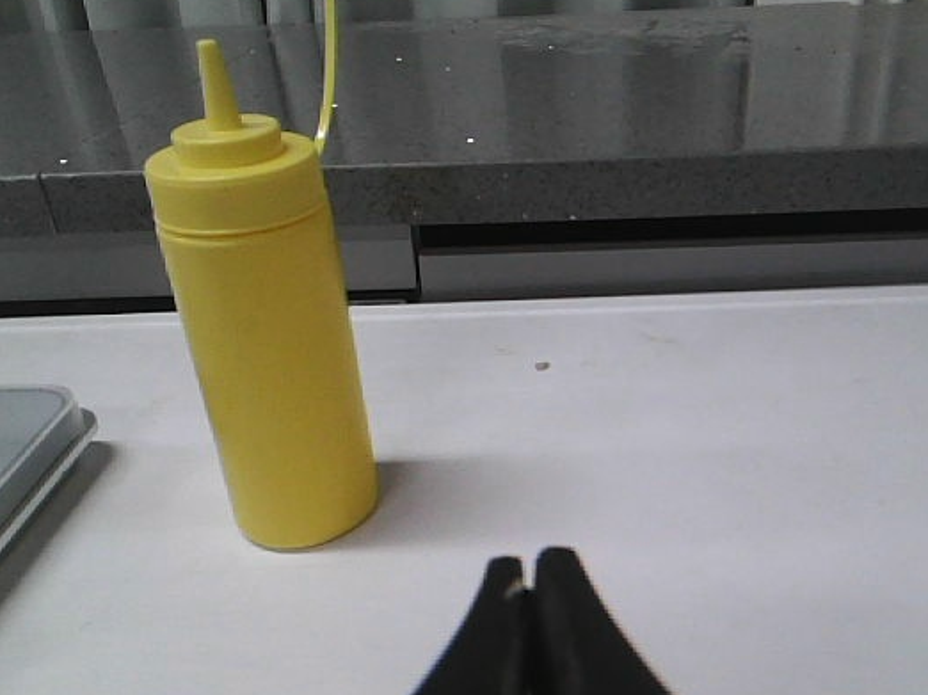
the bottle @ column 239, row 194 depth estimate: 30 cm
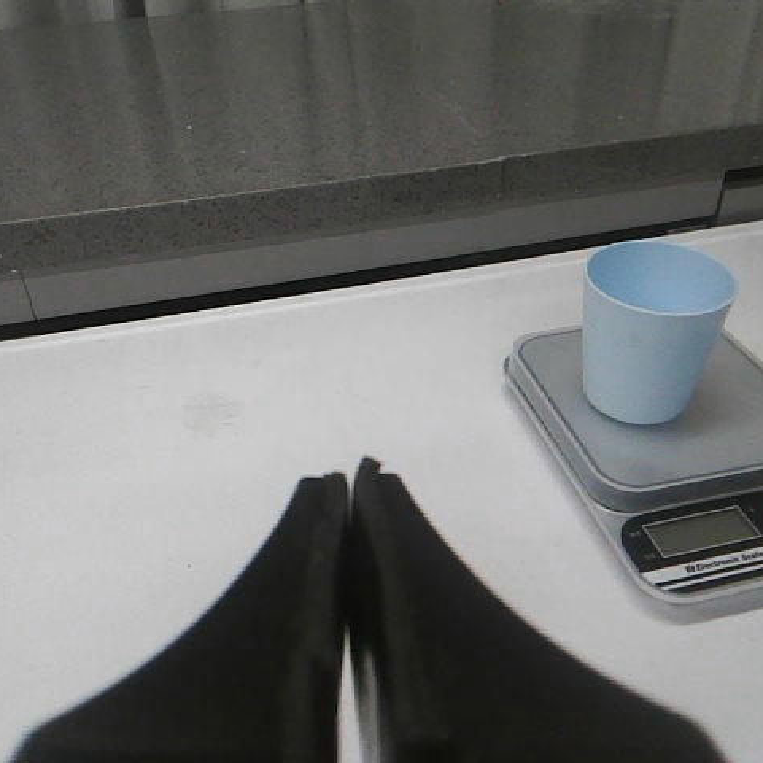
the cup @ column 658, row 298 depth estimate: 45 cm
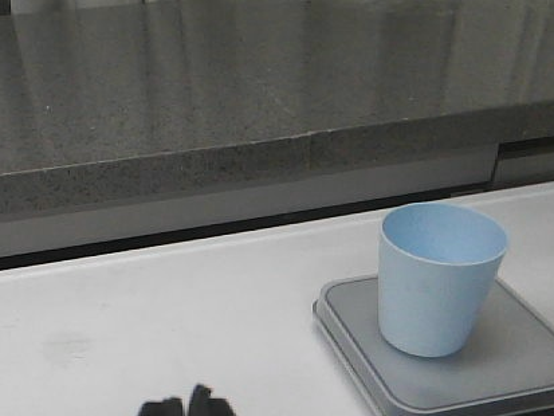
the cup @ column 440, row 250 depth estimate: 45 cm
